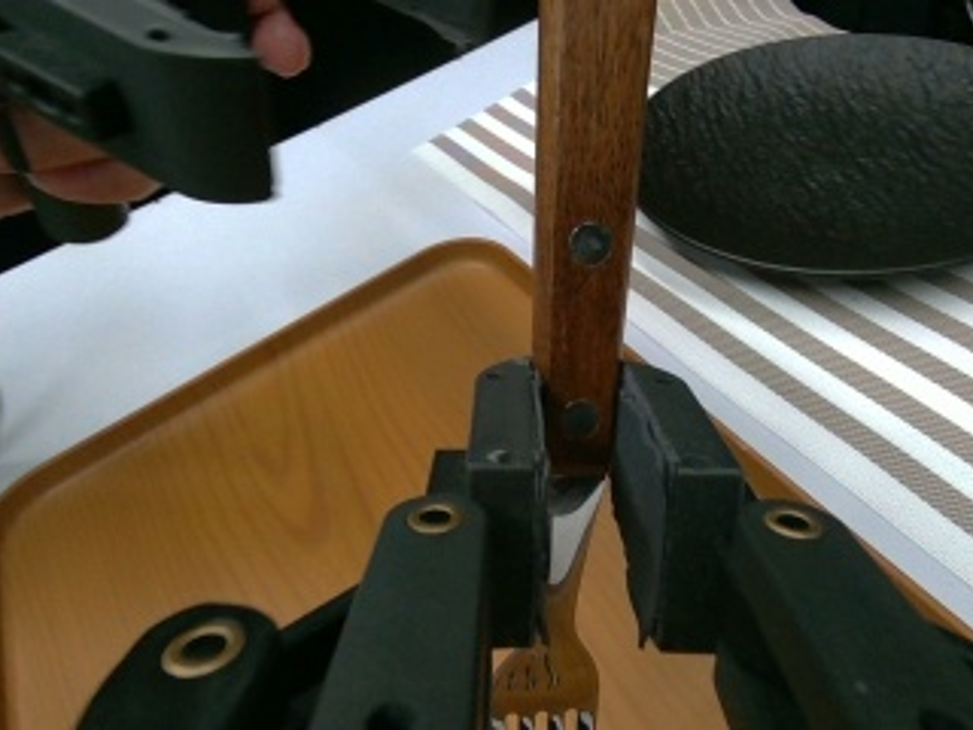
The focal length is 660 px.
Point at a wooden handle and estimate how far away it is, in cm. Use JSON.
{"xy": [597, 31], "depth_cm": 7.5}
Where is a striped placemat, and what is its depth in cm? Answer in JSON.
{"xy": [944, 393], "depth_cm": 24.5}
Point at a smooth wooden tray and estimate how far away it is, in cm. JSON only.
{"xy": [217, 503], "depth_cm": 27.4}
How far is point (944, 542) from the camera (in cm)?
21.0
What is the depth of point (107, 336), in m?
0.38
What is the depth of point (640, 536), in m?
0.08
